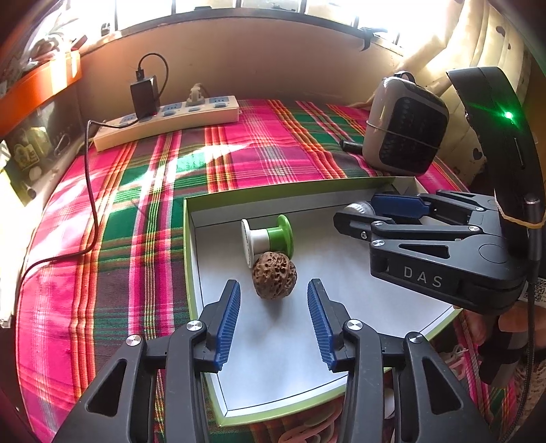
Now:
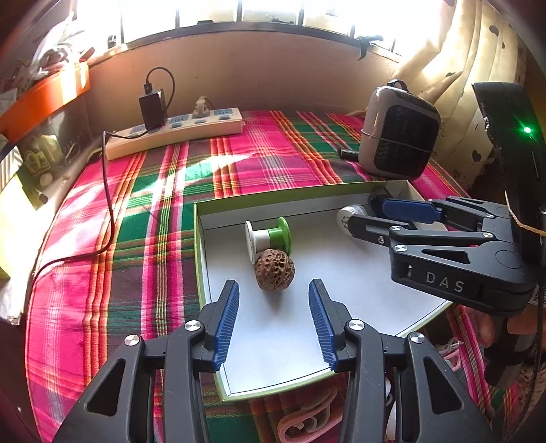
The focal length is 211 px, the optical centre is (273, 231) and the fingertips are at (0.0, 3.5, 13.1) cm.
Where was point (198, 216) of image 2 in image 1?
[188, 212]
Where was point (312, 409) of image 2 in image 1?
[316, 426]
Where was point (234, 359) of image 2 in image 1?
[231, 375]
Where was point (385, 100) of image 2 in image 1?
[393, 91]
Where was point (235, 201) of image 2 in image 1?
[230, 196]
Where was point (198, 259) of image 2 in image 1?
[187, 261]
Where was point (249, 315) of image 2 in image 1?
[248, 323]
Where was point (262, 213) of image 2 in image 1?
[259, 209]
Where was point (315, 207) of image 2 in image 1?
[317, 203]
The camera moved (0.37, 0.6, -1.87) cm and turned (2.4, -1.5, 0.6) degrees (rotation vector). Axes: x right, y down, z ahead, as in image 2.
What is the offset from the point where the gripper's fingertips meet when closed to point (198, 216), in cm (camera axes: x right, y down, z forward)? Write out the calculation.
In image 1: (188, 212)
Lens distortion: small
Corrected for the turn = (188, 212) rotated by (-2.4, 1.5, -0.6) degrees = (194, 222)
Parallax in y = 222 - 216 = 6 px, too small to triangulate
Depth by eye ≈ 16.8 cm
Right of the camera ≈ -6.3 cm
Down from the camera ≈ -1.3 cm
Offset = (right, down, depth) - fingertips = (-6.3, -1.3, 16.8) - (0.0, 3.5, 13.1) = (-6.3, -4.8, 3.7) cm
Between the fingers? no
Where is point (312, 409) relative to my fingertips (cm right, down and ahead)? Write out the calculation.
In image 1: (316, 426)
Lens distortion: too large to triangulate
Depth by eye ≈ 9.2 cm
Right of the camera ≈ 2.4 cm
Down from the camera ≈ 10.7 cm
Offset = (right, down, depth) - fingertips = (2.4, 10.7, 9.2) - (0.0, 3.5, 13.1) = (2.4, 7.2, -3.9) cm
Between the fingers? no
